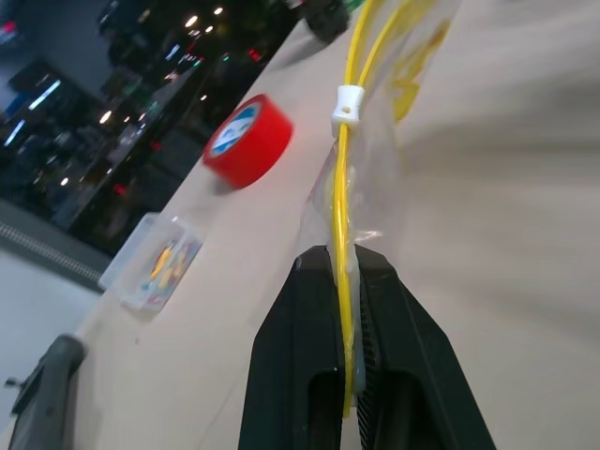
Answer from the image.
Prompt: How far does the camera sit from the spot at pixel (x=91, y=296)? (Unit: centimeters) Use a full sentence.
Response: The spot at pixel (x=91, y=296) has a depth from the camera of 69.9 cm.

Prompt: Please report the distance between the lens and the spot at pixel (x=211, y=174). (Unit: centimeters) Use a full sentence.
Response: The spot at pixel (x=211, y=174) is at a depth of 52.3 cm.

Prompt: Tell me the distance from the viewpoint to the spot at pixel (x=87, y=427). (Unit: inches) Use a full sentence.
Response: The camera is separated from the spot at pixel (x=87, y=427) by 13.5 in.

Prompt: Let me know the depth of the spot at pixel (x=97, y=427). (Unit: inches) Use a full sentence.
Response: Relative to the camera, the spot at pixel (x=97, y=427) sits at a depth of 12.9 in.

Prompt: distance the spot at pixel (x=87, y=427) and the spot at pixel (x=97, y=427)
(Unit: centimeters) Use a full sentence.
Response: In the real scene, the spot at pixel (x=87, y=427) and the spot at pixel (x=97, y=427) are separated by 2.3 cm, point to point.

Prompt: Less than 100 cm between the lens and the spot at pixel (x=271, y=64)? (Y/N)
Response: Y

